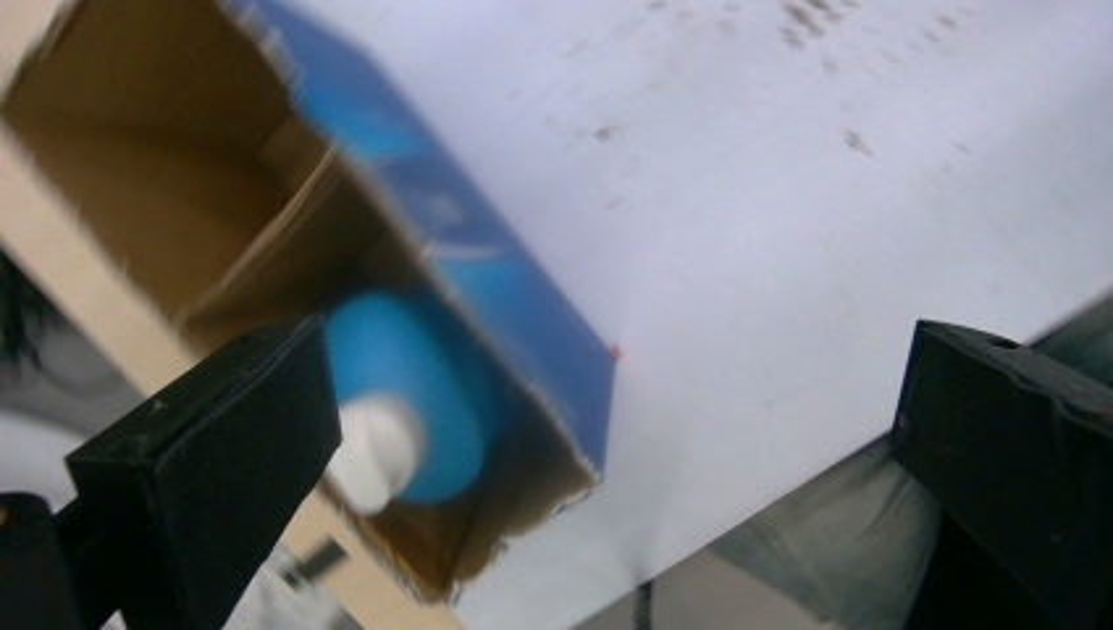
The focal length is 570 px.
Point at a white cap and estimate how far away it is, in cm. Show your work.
Pixel: (381, 452)
Endpoints: (366, 513), (388, 397)
Size in pixels = √((388 − 366)² + (513 − 397)²) = 118 px
Real size ≈ 3.6 cm
Distance from the camera = focal length × real size / size in pixels = 570 × 3.6 / 118 = 17.4 cm
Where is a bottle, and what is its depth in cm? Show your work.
Pixel: (423, 400)
Endpoints: (416, 297), (420, 501)
Size in pixels = √((420 − 416)² + (501 − 297)²) = 204 px
Real size ≈ 7.7 cm
Distance from the camera = focal length × real size / size in pixels = 570 × 7.7 / 204 = 21.5 cm
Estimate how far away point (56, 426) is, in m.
1.116
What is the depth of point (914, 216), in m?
0.331
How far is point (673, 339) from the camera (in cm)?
36.1
